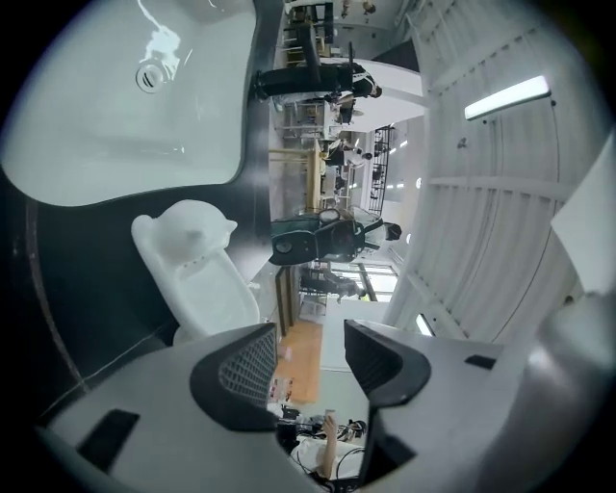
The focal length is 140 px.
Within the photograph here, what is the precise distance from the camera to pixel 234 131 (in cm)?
19.0

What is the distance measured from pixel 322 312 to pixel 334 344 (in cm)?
88.3

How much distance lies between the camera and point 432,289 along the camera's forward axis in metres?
2.05

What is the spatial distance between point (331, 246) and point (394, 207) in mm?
7763

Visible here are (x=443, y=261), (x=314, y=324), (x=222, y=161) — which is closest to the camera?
(x=222, y=161)

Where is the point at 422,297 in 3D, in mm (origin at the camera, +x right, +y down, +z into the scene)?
(2015, 882, 2156)

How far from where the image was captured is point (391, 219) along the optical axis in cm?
734.6

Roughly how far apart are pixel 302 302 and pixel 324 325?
0.88 meters

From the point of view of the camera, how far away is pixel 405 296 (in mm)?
2862

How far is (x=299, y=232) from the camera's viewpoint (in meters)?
1.10

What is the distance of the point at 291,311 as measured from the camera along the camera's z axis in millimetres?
3048

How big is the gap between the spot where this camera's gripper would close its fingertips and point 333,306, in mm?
4674

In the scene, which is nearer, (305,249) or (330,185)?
(305,249)

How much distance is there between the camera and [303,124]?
75.81 inches

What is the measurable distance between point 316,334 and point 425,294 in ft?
8.24

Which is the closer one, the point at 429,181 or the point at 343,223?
the point at 343,223

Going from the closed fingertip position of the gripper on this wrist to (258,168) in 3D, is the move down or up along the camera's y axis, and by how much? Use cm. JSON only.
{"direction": "up", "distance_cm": 22.3}

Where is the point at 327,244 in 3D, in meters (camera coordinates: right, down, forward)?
(0.141, -0.031, 1.131)

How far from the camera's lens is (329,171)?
9.238 ft

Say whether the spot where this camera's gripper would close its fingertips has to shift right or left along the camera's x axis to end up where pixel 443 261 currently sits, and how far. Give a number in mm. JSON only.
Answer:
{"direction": "right", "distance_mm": 2171}

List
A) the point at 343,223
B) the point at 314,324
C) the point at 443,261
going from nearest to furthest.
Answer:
the point at 343,223 → the point at 443,261 → the point at 314,324

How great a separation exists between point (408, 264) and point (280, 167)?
3072mm

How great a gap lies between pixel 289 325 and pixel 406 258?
9.880 ft

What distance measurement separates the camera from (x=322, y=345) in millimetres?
3162

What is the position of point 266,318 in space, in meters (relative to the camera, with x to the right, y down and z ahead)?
(-0.704, 1.135, 2.158)

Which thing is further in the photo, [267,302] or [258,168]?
[267,302]

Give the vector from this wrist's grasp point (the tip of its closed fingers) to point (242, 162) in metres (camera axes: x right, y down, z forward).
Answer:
(-0.130, -0.209, 0.116)
